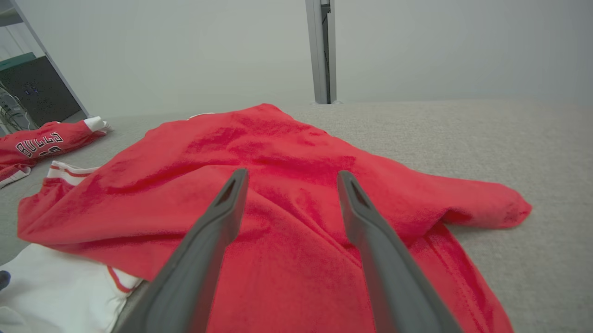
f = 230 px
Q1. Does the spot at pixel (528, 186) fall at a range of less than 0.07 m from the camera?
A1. No.

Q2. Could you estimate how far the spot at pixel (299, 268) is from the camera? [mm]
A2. I'd say 139 mm.

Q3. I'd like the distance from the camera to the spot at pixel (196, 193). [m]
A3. Close to 0.189 m.

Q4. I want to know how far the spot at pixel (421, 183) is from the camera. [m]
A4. I'd say 0.155 m.

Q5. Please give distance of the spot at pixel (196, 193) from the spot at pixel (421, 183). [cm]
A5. Best guess: 17.3 cm.

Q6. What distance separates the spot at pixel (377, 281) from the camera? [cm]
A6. 6.3 cm from the camera.

